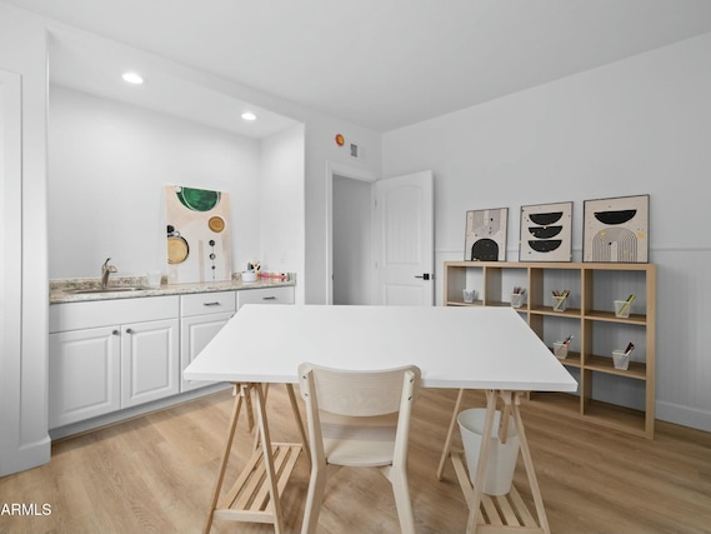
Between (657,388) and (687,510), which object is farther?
(657,388)

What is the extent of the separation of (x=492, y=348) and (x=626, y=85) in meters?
2.60

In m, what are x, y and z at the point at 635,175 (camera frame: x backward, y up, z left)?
(-2.74, 0.68, -2.10)

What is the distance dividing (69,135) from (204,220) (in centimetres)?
118

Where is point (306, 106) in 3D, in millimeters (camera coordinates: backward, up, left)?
(-3605, 1557, 472)

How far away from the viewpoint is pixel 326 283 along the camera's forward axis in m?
3.83

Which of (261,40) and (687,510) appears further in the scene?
(261,40)

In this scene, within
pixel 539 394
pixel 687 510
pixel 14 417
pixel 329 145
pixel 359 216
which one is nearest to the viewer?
pixel 687 510

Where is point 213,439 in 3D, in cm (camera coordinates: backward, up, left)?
(-240, -111, 92)

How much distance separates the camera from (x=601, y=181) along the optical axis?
2.89 meters

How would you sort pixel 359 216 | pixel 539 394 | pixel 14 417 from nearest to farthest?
pixel 14 417 → pixel 539 394 → pixel 359 216

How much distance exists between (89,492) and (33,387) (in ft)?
2.36

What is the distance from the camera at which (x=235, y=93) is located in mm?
3096

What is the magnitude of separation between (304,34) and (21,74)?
1631mm

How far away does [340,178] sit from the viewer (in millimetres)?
5019

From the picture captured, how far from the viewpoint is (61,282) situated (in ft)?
9.44

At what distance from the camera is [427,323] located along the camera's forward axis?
5.90ft

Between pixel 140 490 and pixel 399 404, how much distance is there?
1.53 metres

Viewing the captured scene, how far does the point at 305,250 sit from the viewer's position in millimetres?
3625

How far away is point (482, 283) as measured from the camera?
3442 millimetres

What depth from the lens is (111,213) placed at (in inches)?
123

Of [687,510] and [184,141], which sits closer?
[687,510]

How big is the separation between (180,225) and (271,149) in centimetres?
125
